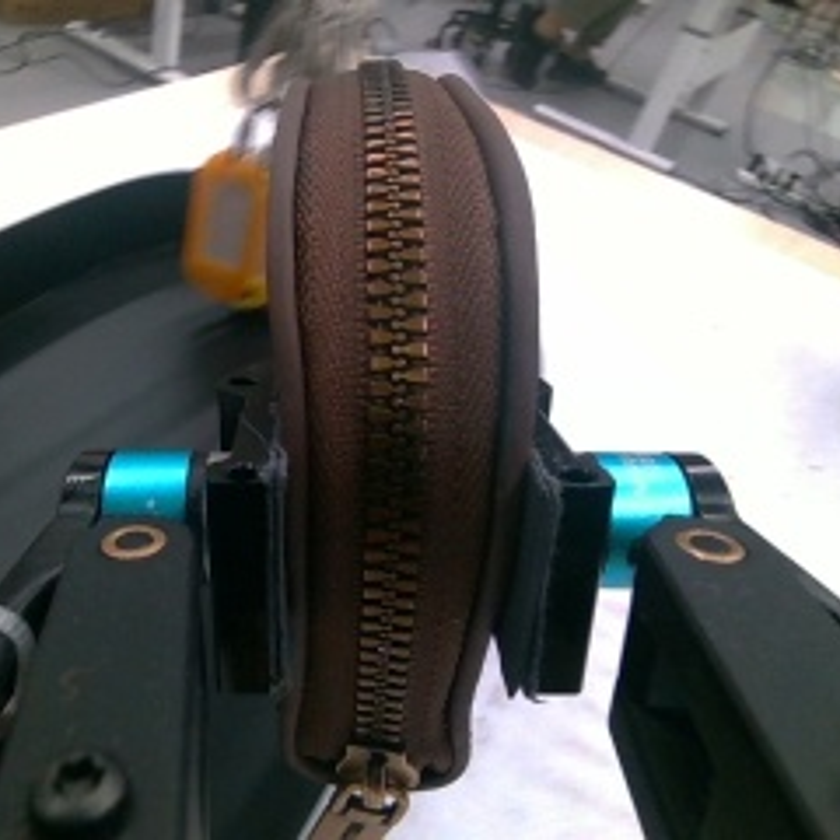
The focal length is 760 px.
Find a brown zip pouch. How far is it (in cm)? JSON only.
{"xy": [400, 271], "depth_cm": 8.1}
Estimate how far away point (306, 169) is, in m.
0.09
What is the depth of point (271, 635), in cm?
8.6
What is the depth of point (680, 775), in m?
0.07
